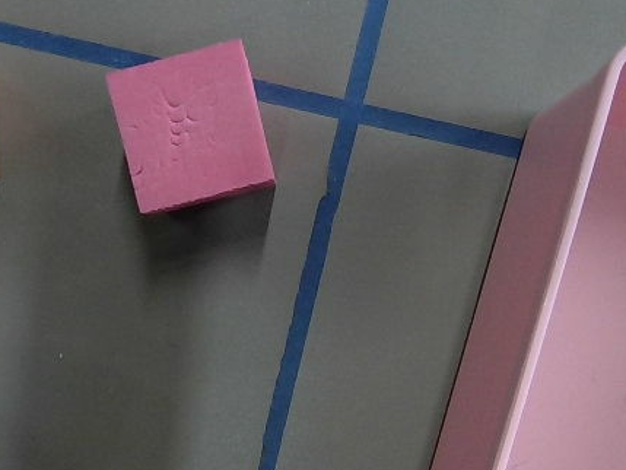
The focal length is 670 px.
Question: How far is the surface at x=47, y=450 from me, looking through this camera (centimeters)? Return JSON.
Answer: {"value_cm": 34.6}

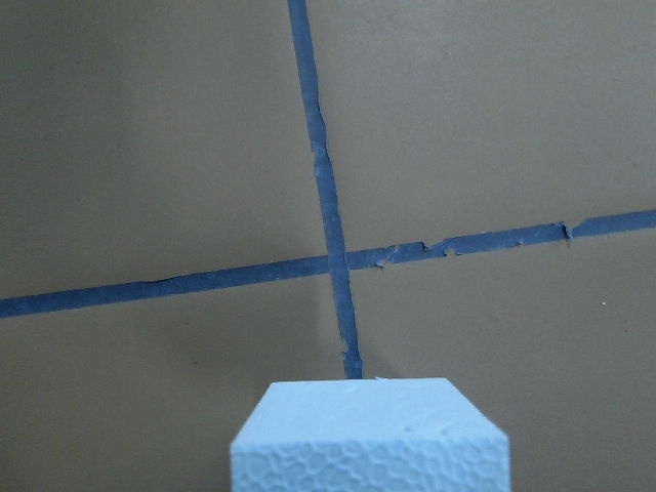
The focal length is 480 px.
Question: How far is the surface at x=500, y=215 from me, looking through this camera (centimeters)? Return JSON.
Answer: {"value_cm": 25.9}

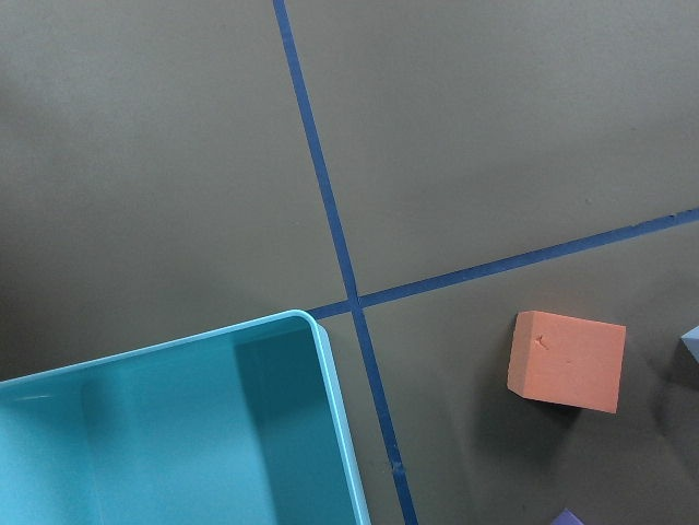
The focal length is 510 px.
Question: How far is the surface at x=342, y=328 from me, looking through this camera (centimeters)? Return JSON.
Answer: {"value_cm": 42.6}

